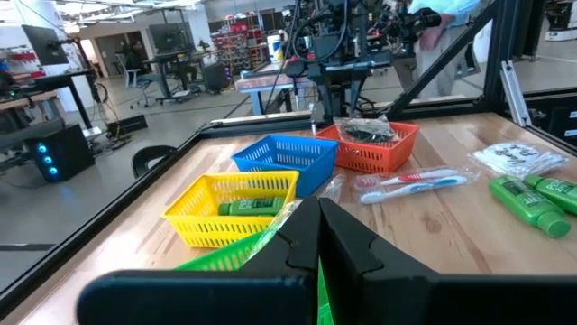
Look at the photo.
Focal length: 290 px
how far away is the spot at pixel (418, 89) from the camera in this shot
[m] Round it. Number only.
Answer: 0.7
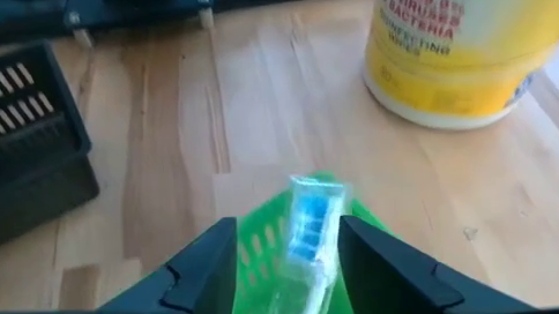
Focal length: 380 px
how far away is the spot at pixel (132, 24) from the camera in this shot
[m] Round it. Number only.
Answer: 0.3
